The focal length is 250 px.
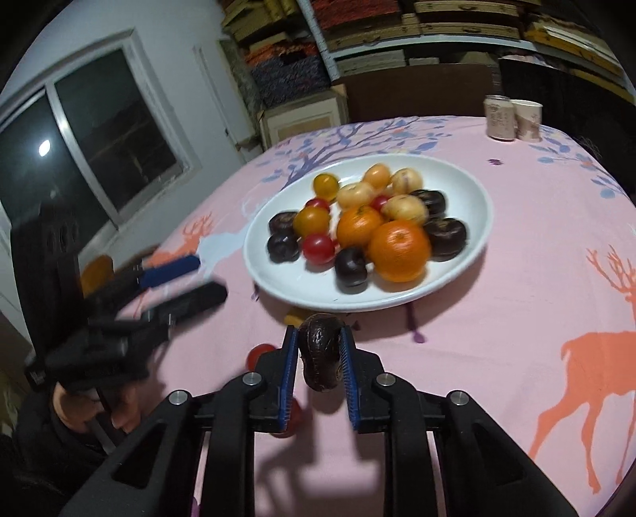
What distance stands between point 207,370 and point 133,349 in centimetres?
12.7

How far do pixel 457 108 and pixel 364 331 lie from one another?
1.31 meters

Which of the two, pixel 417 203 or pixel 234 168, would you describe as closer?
pixel 417 203

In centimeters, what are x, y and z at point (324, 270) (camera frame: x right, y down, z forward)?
(0.4, -0.1, 22.5)

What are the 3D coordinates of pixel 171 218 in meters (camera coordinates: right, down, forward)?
(-0.840, -0.296, 1.179)

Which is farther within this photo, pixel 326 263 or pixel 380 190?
pixel 380 190

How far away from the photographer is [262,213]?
11.40 inches

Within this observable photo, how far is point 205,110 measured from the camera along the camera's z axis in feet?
3.79

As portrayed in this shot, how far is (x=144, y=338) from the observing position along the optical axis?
0.301 ft

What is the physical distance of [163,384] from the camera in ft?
0.63

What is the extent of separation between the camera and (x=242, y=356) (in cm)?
19.6

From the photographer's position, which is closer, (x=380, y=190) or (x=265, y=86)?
(x=380, y=190)

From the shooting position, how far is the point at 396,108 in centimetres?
105.6

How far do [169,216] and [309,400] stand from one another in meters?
1.38

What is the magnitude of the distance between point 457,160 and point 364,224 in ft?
0.84

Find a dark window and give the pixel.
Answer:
(99,131)

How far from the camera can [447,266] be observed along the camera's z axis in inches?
6.78

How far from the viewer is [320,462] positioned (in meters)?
0.12
